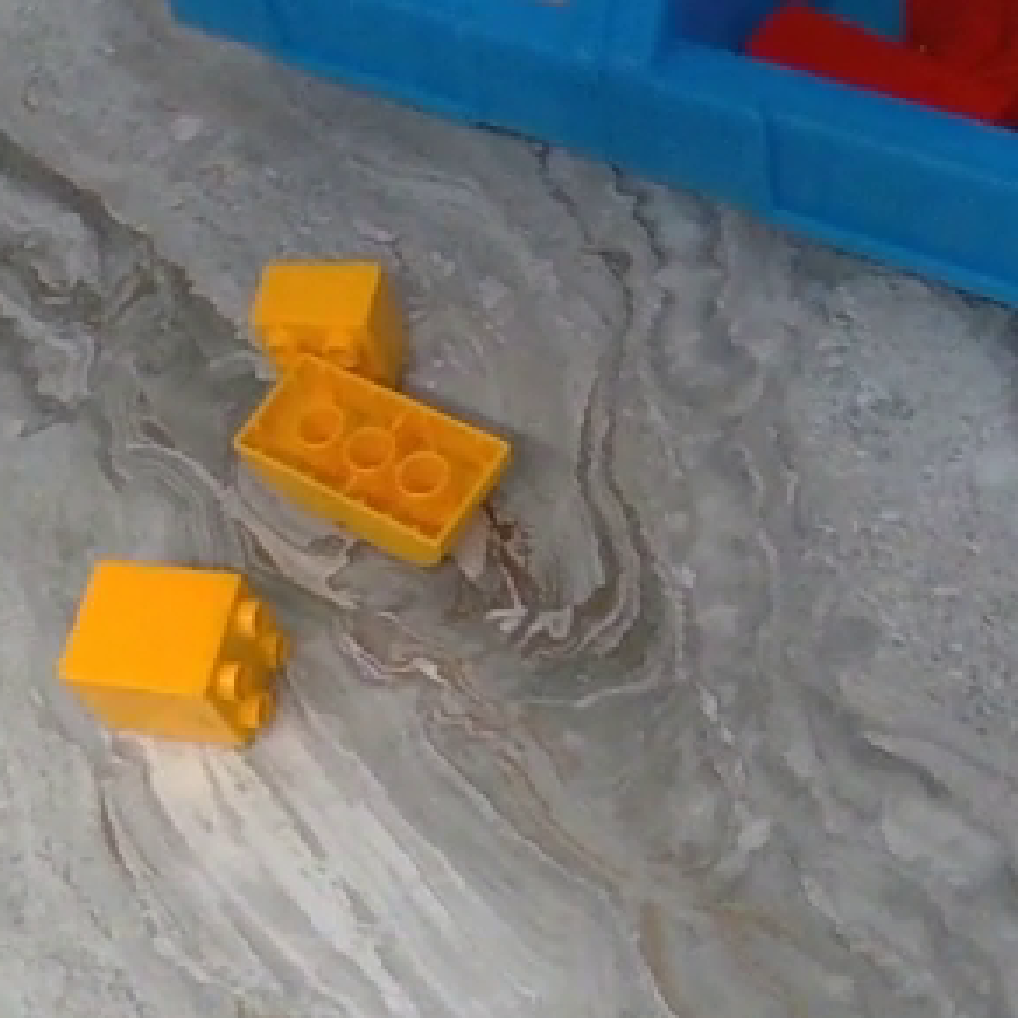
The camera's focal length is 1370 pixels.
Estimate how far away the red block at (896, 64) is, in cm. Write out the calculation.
Actual size ≈ 6.4 cm
Endpoints: (760, 25), (1012, 97)
Size in pixels = √((1012 − 760)² + (97 − 25)²) = 262 px
Distance from the camera = focal length × actual size ÷ size in pixels = 1370 × 6.4 ÷ 262 = 33.5 cm
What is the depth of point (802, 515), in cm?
32.2
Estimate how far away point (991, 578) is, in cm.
30.5
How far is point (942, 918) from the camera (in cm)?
27.9
